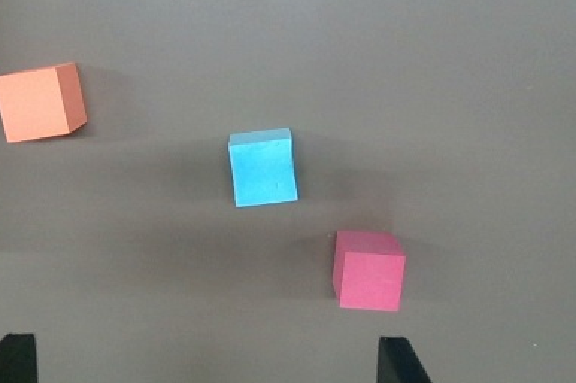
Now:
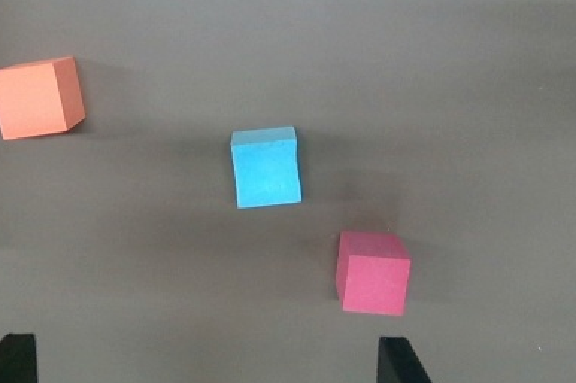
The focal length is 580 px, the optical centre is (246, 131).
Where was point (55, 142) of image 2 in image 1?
[58, 145]
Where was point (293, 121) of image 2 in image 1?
[288, 123]
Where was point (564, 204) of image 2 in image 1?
[555, 202]
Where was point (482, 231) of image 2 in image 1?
[476, 229]
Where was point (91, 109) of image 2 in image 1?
[93, 113]
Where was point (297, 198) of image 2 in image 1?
[294, 197]
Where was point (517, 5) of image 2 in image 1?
[503, 7]
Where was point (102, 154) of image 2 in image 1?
[103, 157]
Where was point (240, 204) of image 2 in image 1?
[238, 203]
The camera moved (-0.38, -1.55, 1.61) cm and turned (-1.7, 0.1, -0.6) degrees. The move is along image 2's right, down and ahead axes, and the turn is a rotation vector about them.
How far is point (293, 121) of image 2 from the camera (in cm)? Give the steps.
In image 1: (288, 123)
Lens distortion: small
With the camera's turn undone = (288, 123) rotated by (1.7, -0.1, 0.6) degrees = (287, 106)
Shift in y = 106 - 121 = -15 px
Pixels from centre = 106 - 131 = -25 px
Depth = (focal length * move down - pixels from centre * move ahead) / shift = (580 * (-1.55) - (-25) * 1.61) / (-15) = (-899 - (-40.25)) / (-15) = -858.75 / (-15) = 57.2 cm
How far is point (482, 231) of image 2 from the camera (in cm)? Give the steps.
In image 1: (476, 229)
Lens distortion: small
With the camera's turn undone = (476, 229) rotated by (1.7, -0.1, 0.6) degrees = (473, 214)
Shift in y = 214 - 231 = -17 px
Pixels from centre = 214 - 131 = 83 px
Depth = (focal length * move down - pixels from centre * move ahead) / shift = (580 * (-1.55) - 83 * 1.61) / (-17) = (-899 - 133.63) / (-17) = -1032.63 / (-17) = 60.7 cm
